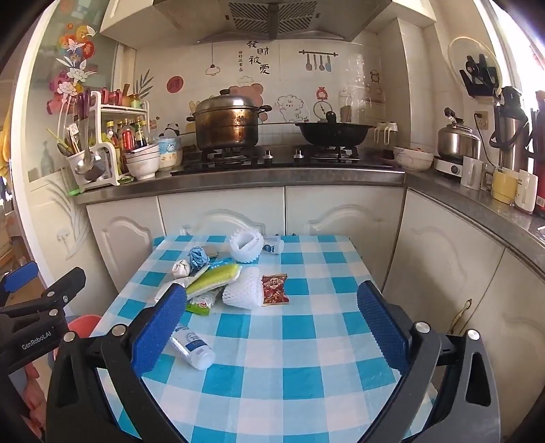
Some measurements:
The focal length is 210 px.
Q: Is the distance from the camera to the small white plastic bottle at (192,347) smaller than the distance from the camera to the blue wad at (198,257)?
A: yes
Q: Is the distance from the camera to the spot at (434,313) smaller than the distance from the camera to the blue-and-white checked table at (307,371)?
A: no
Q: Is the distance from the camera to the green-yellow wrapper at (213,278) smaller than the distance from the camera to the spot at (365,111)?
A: yes
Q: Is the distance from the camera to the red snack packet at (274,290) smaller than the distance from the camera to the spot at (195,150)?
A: yes
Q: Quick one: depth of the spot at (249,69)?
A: The spot at (249,69) has a depth from the camera of 87.2cm.
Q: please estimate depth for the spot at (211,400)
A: The spot at (211,400) is at a depth of 20.0cm.
